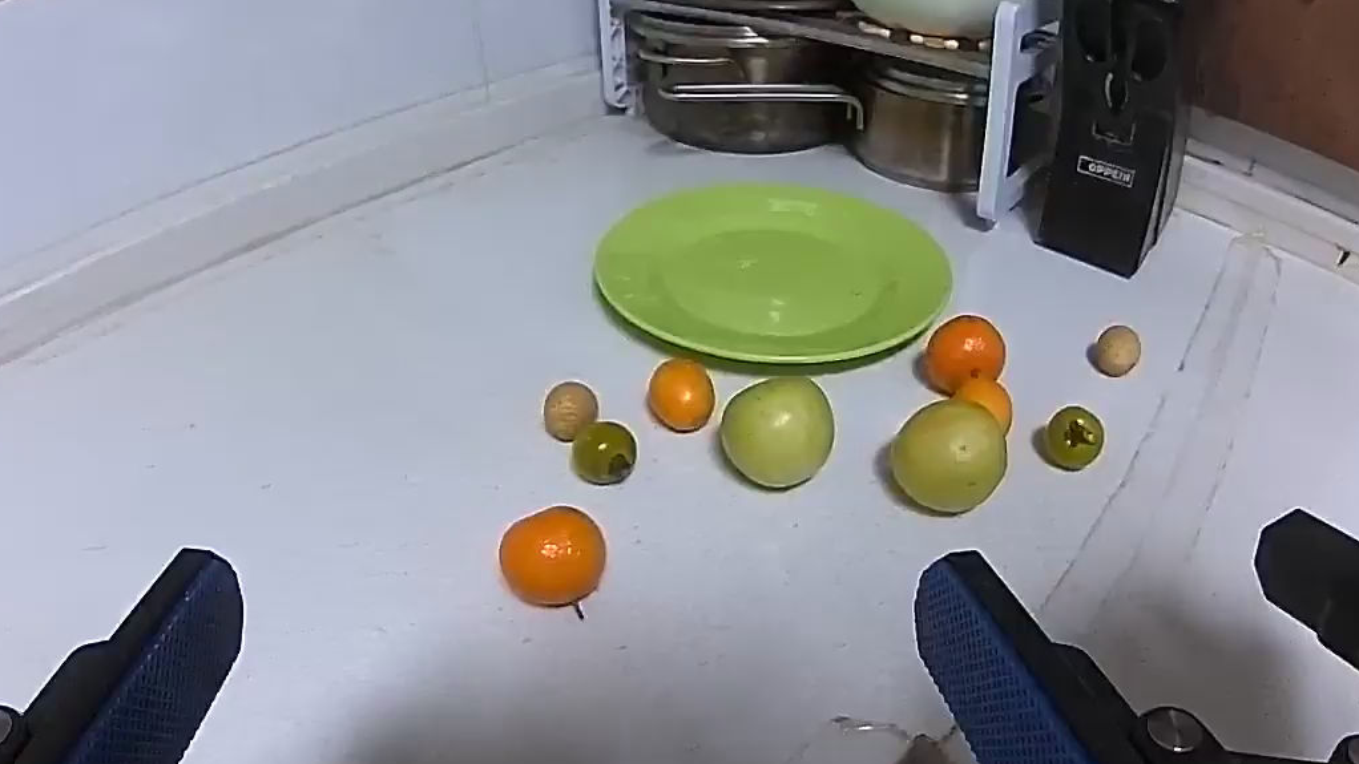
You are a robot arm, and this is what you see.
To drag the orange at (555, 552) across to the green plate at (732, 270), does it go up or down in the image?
up
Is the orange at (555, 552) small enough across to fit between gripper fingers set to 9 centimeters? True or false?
True
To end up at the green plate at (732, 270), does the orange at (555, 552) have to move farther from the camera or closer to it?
farther
